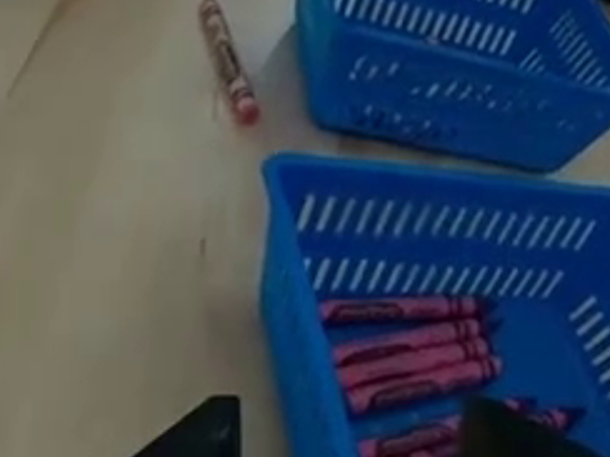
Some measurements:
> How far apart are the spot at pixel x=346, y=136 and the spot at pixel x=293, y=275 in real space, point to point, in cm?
16.0
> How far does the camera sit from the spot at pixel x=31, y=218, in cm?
27.5
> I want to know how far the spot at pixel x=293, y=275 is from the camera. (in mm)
218
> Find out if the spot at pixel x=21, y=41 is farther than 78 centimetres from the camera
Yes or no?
no
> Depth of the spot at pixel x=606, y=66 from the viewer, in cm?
38.4
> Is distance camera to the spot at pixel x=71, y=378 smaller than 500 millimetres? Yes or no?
yes
